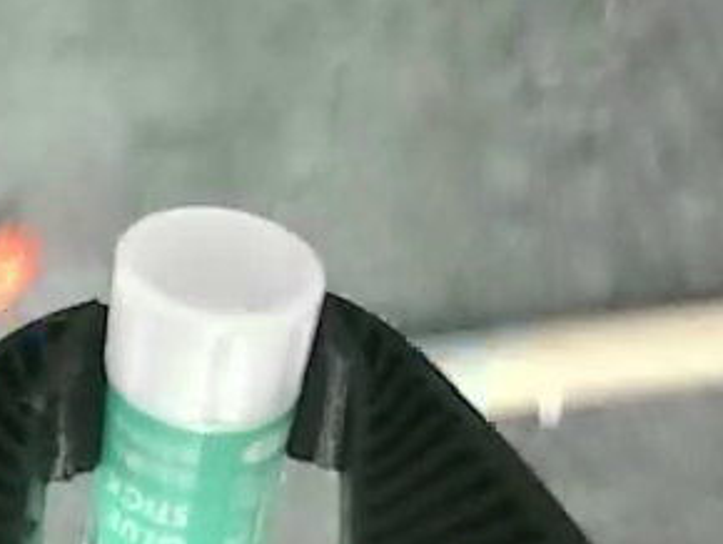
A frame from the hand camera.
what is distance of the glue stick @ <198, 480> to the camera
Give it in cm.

12.1cm.

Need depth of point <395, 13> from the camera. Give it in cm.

16.5cm.

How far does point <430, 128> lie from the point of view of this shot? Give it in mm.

177mm.

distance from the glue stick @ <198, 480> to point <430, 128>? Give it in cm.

7.6cm.

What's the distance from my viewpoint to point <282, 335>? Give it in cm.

11.7cm.

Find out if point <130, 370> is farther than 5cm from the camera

Yes.

